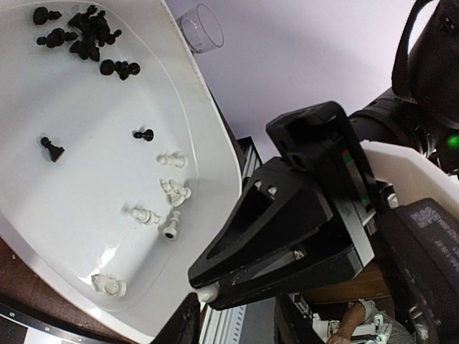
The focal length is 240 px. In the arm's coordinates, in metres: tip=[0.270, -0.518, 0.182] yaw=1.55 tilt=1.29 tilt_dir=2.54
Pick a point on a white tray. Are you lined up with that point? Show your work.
White tray: at (62, 221)
Spot straight below the gripper: (67, 283)
Error right in the picture ≈ -0.017 m
Error up in the picture ≈ 0.053 m
Picture right, in the arm's axes = (cos(yaw), sin(yaw)) = (cos(1.55), sin(1.55)) = (0.021, 1.000)
Picture up, in the arm's axes = (-sin(yaw), cos(yaw)) = (-1.000, 0.021)
Move = error right · picture right + error up · picture up = -0.017 · (0.021, 1.000) + 0.053 · (-1.000, 0.021) = (-0.053, -0.016) m
Goal = tip + move = (0.270, -0.518) + (-0.053, -0.016) = (0.217, -0.534) m
Length of the move = √((-0.053)² + (-0.016)²) = 0.055 m
Lined up (within 0.02 m)? 0.055 ≥ 0.02, so no
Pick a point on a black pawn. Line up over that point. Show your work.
Black pawn: at (56, 152)
Spot straight below the gripper: (67, 283)
Error right in the picture ≈ -0.048 m
Error up in the picture ≈ 0.105 m
Picture right, in the arm's axes = (cos(yaw), sin(yaw)) = (cos(1.55), sin(1.55)) = (0.021, 1.000)
Picture up, in the arm's axes = (-sin(yaw), cos(yaw)) = (-1.000, 0.021)
Move = error right · picture right + error up · picture up = -0.048 · (0.021, 1.000) + 0.105 · (-1.000, 0.021) = (-0.106, -0.046) m
Goal = tip + move = (0.270, -0.518) + (-0.106, -0.046) = (0.164, -0.564) m
Length of the move = √((-0.106)² + (-0.046)²) = 0.116 m
Lined up to begin with (within 0.02 m)? 0.116 ≥ 0.02, so no
